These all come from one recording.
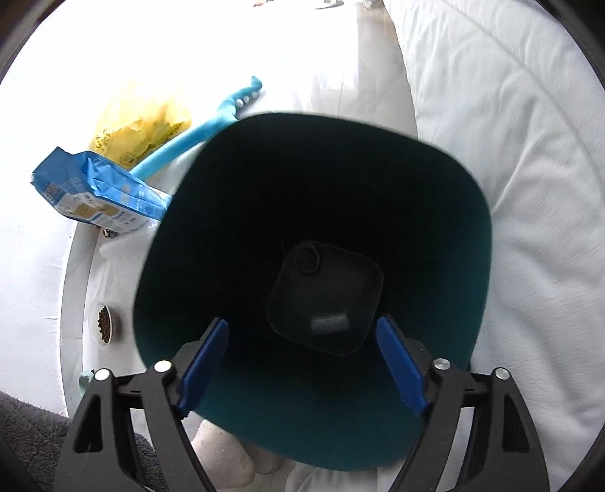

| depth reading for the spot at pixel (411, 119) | 46 cm. |
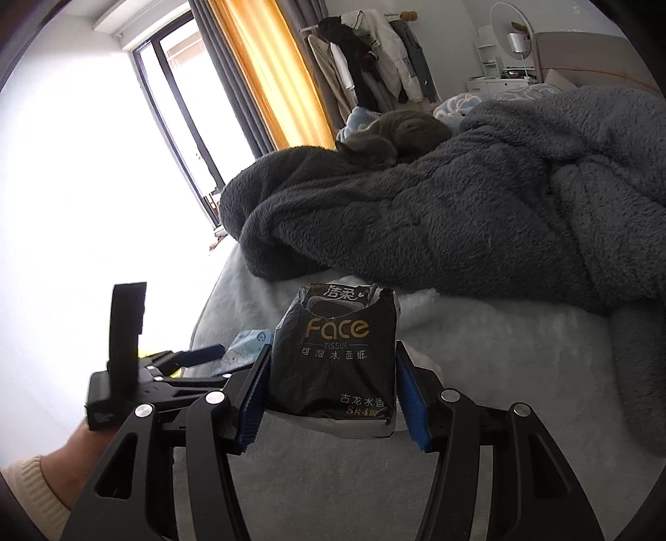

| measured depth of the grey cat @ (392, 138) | 44 cm. |
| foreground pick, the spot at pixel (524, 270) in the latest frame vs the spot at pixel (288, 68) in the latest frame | The spot at pixel (524, 270) in the latest frame. |
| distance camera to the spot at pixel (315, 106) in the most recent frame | 156 cm. |
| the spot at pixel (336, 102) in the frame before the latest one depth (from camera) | 50 cm. |
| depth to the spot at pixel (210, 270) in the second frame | 171 cm. |
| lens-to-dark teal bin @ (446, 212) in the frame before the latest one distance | 15 cm. |
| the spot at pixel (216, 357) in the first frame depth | 9 cm. |
